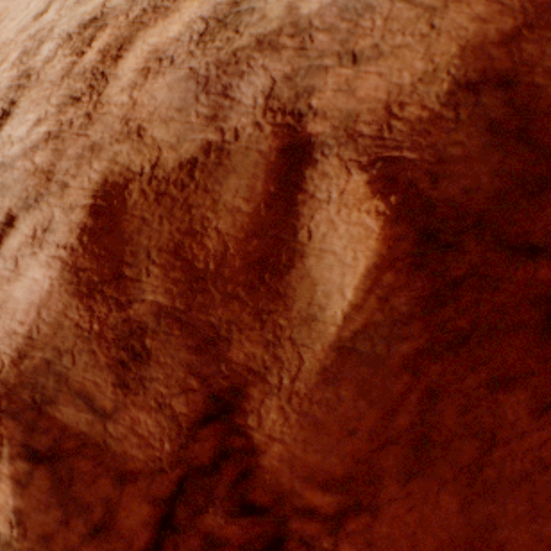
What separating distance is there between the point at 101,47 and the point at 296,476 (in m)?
3.71

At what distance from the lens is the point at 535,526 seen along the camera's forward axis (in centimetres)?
375

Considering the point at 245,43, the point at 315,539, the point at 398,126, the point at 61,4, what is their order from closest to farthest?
the point at 315,539 < the point at 398,126 < the point at 245,43 < the point at 61,4

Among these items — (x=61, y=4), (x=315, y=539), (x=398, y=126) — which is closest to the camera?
(x=315, y=539)

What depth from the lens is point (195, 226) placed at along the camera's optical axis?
388 cm

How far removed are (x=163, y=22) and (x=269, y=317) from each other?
2686 millimetres

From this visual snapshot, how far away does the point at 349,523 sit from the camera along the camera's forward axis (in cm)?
366

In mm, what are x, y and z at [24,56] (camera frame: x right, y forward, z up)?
(-2385, 5269, 2062)

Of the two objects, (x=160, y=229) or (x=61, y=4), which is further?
(x=61, y=4)

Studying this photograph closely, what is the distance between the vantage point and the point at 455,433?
145 inches

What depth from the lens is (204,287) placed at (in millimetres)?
3773

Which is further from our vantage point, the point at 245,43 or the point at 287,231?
the point at 245,43

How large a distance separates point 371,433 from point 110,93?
3111 millimetres

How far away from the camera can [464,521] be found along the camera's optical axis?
370 cm

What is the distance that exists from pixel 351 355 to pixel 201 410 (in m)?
1.03

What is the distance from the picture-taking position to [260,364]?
3712 mm

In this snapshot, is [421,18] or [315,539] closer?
[315,539]

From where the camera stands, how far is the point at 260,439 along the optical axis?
368cm

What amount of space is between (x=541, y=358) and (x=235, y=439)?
189 centimetres

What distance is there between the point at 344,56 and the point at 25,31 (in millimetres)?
3631

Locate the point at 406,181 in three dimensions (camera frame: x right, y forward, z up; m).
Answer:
(0.76, 3.81, 0.55)

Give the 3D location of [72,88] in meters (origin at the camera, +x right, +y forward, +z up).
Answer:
(-1.66, 4.57, 1.50)

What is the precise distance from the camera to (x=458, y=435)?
3.68 meters
